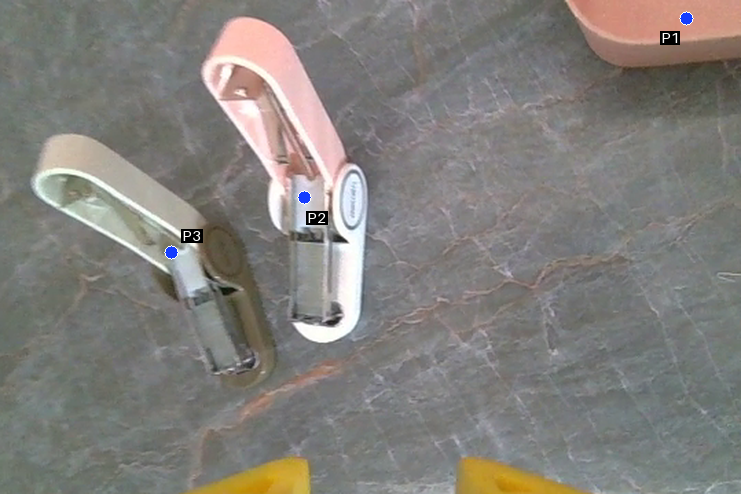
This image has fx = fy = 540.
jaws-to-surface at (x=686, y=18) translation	9.1cm to the right, then 7.4cm up, then 11.0cm forward
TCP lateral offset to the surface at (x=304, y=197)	2.8cm to the left
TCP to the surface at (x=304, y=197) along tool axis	11.3cm
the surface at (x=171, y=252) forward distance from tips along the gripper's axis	12.2cm
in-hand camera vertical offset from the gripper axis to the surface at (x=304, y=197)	1.7cm up
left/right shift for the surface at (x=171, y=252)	8.2cm to the left
